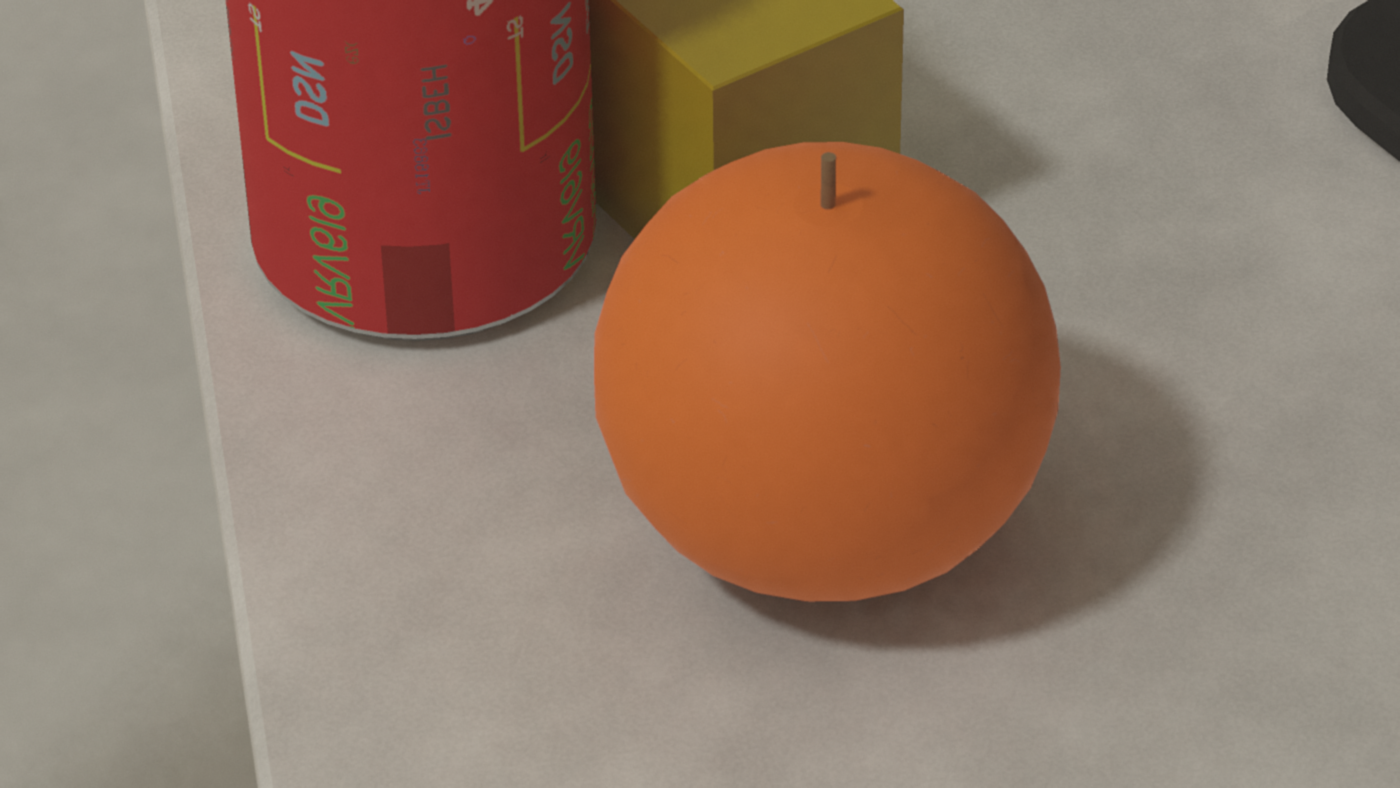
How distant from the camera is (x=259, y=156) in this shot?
77.3cm

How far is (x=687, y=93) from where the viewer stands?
765 millimetres

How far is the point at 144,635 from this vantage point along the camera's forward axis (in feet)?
5.267

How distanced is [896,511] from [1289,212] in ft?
0.508

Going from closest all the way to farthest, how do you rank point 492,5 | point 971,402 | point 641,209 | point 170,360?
point 971,402
point 492,5
point 641,209
point 170,360

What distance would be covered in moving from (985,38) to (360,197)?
0.515 feet

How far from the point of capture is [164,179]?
1813mm

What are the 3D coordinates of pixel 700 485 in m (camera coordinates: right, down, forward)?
(0.000, 0.015, 0.696)

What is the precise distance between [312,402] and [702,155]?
8.5cm

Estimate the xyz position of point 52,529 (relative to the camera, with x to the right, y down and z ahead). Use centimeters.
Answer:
(-25.4, 5.3, 165.0)

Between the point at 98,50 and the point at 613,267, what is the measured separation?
3.658 feet

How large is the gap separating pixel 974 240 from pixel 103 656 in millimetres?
943

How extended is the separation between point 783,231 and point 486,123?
3.17 inches

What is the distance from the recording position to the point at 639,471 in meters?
0.707

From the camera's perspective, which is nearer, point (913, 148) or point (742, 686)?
point (742, 686)

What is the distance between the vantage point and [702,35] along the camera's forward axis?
2.520 ft

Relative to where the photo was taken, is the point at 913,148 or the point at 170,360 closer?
the point at 913,148

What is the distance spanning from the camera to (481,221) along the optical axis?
76.8 centimetres

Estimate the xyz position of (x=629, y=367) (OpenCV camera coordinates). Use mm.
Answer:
(-12, -4, 702)

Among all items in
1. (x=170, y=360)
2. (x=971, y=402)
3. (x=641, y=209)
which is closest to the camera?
(x=971, y=402)

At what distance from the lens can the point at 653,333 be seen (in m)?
0.698

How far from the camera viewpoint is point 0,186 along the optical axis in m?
1.810
